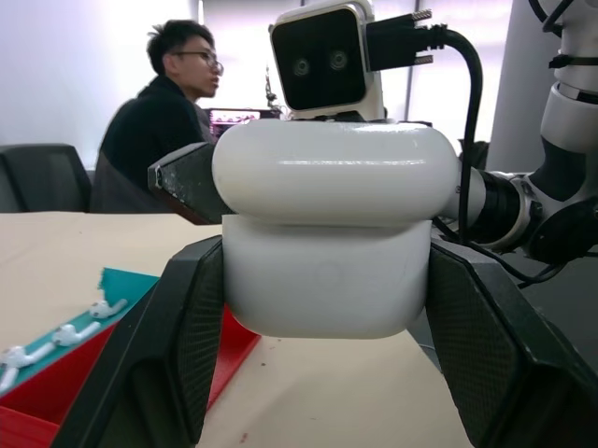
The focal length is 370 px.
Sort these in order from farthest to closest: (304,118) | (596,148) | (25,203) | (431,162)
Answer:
1. (25,203)
2. (596,148)
3. (304,118)
4. (431,162)

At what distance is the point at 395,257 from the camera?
0.273ft

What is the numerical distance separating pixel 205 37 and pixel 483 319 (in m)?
1.203

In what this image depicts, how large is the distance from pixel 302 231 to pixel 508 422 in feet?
0.172

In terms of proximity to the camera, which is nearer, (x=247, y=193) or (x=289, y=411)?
(x=247, y=193)

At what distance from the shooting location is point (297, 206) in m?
0.078

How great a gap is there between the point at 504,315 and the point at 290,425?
17.8cm

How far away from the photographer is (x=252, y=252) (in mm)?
85

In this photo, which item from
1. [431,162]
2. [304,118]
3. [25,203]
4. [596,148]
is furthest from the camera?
[25,203]

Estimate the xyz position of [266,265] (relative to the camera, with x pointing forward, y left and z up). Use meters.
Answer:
(0.084, 0.007, -0.009)

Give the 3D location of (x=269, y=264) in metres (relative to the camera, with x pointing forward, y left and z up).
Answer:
(0.084, 0.007, -0.009)

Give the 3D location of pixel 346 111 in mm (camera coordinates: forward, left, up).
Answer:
(173, -22, 54)

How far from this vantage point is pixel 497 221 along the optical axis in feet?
0.887

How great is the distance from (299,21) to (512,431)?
0.162 metres

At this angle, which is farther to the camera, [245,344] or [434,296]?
[245,344]

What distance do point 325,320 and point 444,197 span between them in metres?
0.038

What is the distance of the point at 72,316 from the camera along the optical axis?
0.310 metres

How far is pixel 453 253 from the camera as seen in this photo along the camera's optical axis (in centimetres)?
8.2

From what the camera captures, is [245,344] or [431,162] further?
[245,344]

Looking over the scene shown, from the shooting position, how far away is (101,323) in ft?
0.983

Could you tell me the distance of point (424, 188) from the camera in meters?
0.076

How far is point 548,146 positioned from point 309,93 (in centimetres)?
21.7

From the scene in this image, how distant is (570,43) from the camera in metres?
0.252
